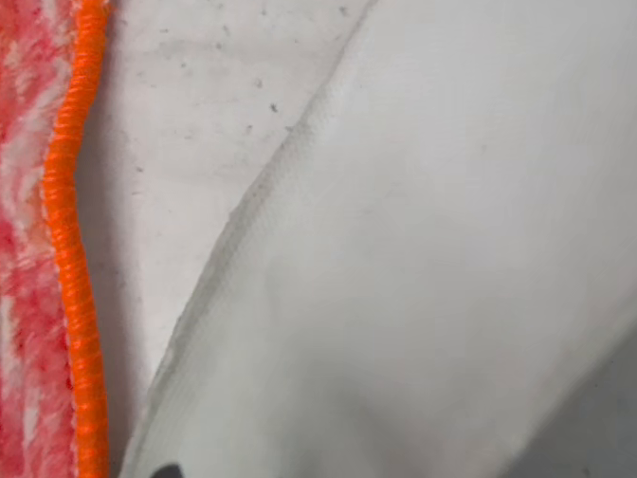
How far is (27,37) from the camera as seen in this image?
15.8 centimetres

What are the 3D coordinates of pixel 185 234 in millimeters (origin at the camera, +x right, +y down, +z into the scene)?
(-30, -2, 147)

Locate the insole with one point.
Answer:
(615, 61)

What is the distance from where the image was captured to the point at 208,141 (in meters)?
0.146

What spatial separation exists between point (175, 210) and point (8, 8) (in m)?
0.071

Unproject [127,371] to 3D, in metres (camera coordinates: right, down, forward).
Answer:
(-0.043, 0.027, 0.151)

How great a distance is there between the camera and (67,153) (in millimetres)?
149

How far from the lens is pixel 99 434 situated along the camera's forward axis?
14.5 centimetres

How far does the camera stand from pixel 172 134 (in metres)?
0.149

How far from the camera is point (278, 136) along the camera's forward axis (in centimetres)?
13.9

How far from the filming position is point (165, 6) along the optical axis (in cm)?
15.2

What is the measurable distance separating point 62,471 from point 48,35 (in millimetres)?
95

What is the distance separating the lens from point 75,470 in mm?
145
